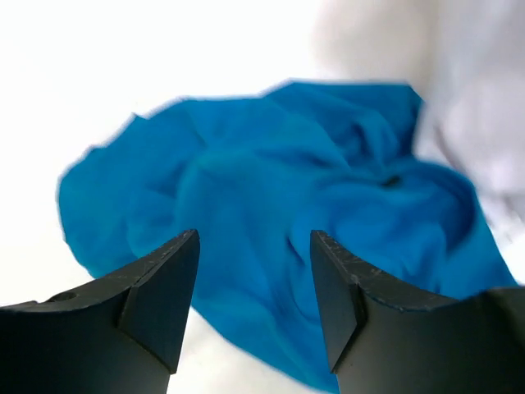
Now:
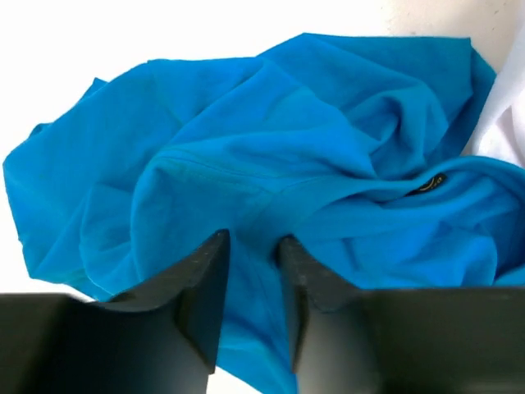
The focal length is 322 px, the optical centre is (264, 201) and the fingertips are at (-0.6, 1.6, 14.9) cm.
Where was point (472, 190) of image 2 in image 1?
[421, 188]
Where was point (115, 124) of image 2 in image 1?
[155, 146]
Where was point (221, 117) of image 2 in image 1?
[238, 136]
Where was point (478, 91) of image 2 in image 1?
[417, 119]
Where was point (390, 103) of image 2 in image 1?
[356, 128]
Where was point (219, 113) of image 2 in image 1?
[237, 133]
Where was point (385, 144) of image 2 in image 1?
[355, 155]
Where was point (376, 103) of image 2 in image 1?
[347, 126]
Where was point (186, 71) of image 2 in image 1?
[210, 107]
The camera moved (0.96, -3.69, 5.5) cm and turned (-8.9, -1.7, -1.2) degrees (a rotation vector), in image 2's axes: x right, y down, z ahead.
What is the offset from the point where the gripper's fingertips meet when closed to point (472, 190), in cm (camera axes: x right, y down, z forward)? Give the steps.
Same point in image 1: (421, 188)
Lens distortion: small
Corrected for the turn = (421, 188) rotated by (8.9, 1.7, 1.2) degrees = (437, 140)
Parallax in y = 140 - 190 = -50 px
Pixels from centre = 140 - 201 = -61 px
Depth = (focal length * move down - pixels from centre * move ahead) / parallax = (322 * (-3.69) - (-61) * 5.5) / (-50) = (-1188.18 - (-335.5)) / (-50) = -852.68 / (-50) = 17.1 cm
Right of the camera: about 11.2 cm
Down from the camera: about -0.6 cm
Offset = (right, down, depth) - fingertips = (11.2, -0.6, 17.1) - (-0.6, 1.6, 14.9) = (11.8, -2.2, 2.2) cm
Is that point where the fingertips would close? no
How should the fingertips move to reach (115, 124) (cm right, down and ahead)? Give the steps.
Same point in image 1: (155, 146)
Lens distortion: small
Corrected for the turn = (155, 146) rotated by (8.9, 1.7, 1.2) degrees = (163, 91)
Parallax in x = 163 - 115 = 48 px
Pixels from centre = 163 - 264 = -101 px
Depth = (focal length * move right - pixels from centre * move ahead) / parallax = (322 * 0.96 - (-101) * 5.5) / 48 = (309.12 - (-555.5)) / 48 = 864.62 / 48 = 18.0 cm
Right of the camera: about -8.5 cm
Down from the camera: about -4.4 cm
Offset = (right, down, depth) - fingertips = (-8.5, -4.4, 18.0) - (-0.6, 1.6, 14.9) = (-7.9, -6.0, 3.1) cm
Is that point where the fingertips would close? no
